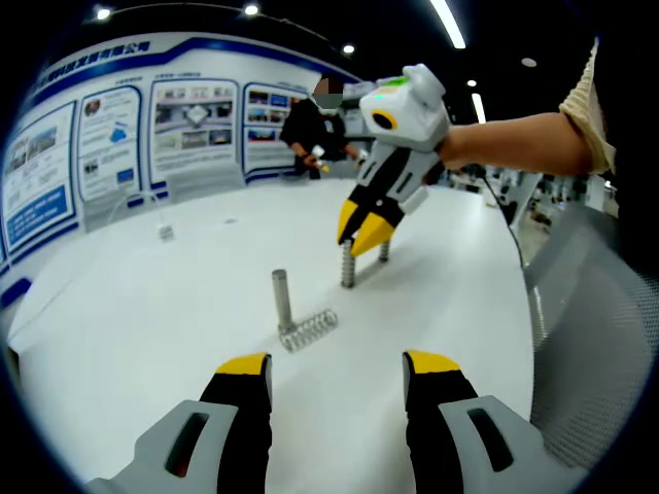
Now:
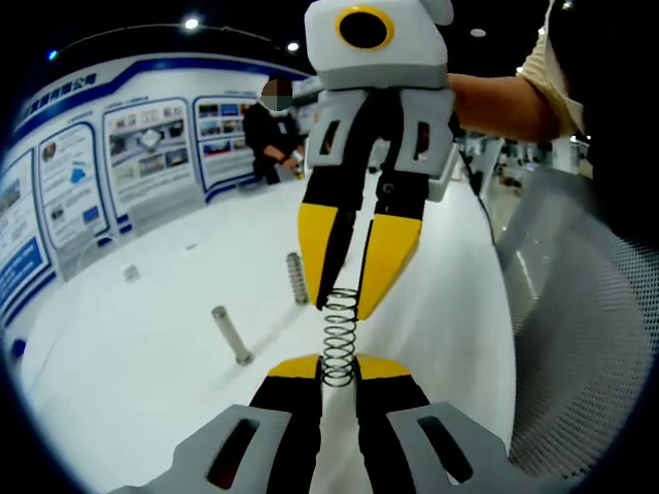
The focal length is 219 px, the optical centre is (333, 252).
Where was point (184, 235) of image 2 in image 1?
[224, 210]
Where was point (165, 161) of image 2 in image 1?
[208, 138]
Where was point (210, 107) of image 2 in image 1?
[260, 95]
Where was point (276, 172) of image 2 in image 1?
[317, 169]
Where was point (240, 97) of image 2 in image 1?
[291, 90]
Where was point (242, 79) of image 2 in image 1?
[295, 73]
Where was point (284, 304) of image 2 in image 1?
[329, 284]
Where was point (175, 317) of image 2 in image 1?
[212, 280]
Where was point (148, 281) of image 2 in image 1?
[183, 245]
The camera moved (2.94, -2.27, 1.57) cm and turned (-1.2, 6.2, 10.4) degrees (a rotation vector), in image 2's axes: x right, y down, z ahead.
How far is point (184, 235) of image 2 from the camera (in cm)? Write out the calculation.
Match in image 1: (224, 210)
Lens distortion: too large to triangulate
Estimated depth ≈ 56.2 cm
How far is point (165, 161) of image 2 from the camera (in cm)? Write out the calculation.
Match in image 1: (208, 138)
Lens distortion: too large to triangulate
Estimated depth ≈ 148.7 cm
